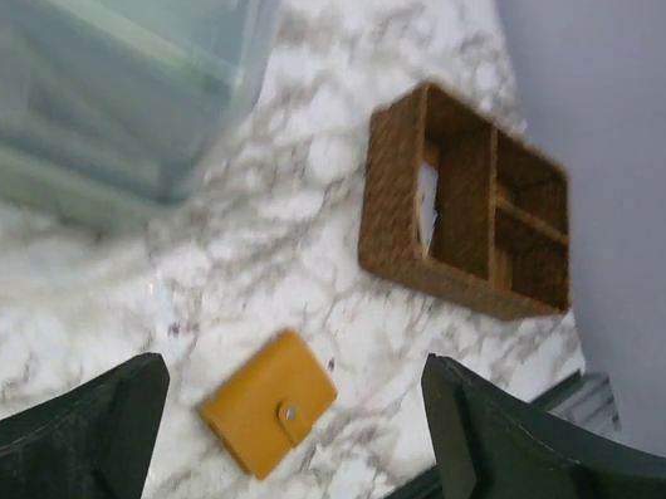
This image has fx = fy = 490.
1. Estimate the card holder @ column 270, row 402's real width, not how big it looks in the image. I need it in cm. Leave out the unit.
10
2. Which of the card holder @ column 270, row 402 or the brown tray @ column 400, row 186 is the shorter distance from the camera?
card holder
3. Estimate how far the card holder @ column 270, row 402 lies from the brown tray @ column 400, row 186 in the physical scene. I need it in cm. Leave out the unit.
23
